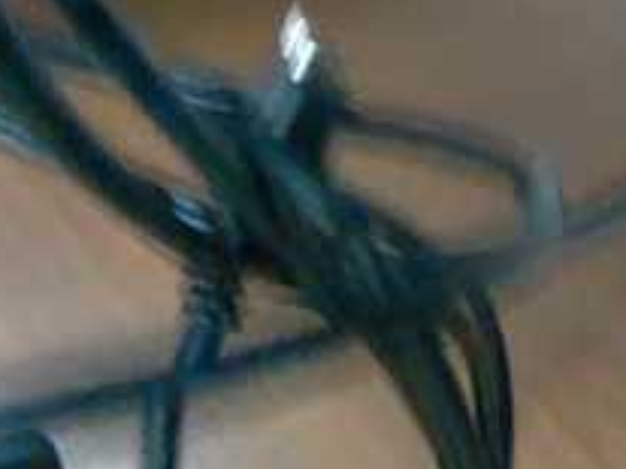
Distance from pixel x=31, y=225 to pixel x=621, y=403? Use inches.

It comes to 15.2 in.

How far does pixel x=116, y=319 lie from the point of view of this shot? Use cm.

Close to 58.8 cm.

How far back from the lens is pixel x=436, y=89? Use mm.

Estimated at 611 mm.

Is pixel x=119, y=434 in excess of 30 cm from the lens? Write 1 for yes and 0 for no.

1

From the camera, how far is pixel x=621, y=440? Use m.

That's 0.434 m.

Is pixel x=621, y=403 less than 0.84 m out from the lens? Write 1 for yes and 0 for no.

1

